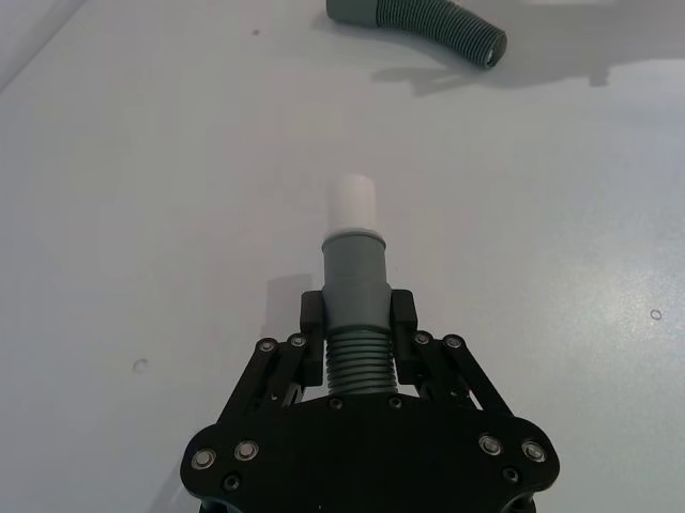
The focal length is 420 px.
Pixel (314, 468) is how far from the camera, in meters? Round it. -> Pixel (314, 468) sits about 0.09 meters away.
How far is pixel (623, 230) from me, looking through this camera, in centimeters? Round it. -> The depth is 22 centimeters.
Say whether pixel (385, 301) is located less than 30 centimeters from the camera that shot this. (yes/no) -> yes
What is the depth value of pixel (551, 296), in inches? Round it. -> 8 inches, roughly.
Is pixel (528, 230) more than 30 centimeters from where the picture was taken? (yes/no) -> no
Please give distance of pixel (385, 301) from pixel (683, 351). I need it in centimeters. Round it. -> I get 15 centimeters.
